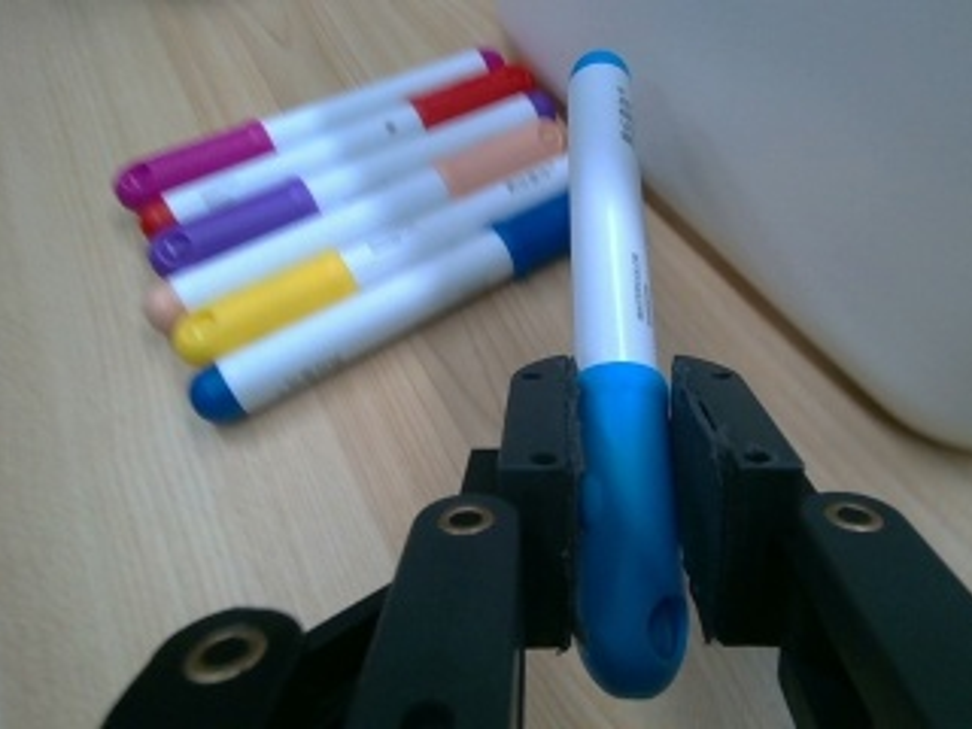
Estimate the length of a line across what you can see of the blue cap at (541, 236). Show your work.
Actual span ≈ 1.6 cm
Endpoints: (530, 211), (552, 261)
Apparent span = √((552 − 530)² + (261 − 211)²) = 55 px
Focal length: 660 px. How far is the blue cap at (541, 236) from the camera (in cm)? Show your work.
Distance from the camera = focal length × actual span / apparent span = 660 × 1.6 / 55 = 19.2 cm
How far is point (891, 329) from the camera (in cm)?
15.3
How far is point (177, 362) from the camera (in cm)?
17.8
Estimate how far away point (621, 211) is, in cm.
14.1
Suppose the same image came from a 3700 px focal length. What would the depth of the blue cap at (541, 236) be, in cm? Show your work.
Distance from the camera = focal length × actual span / apparent span = 3700 × 1.6 / 55 = 107.6 cm
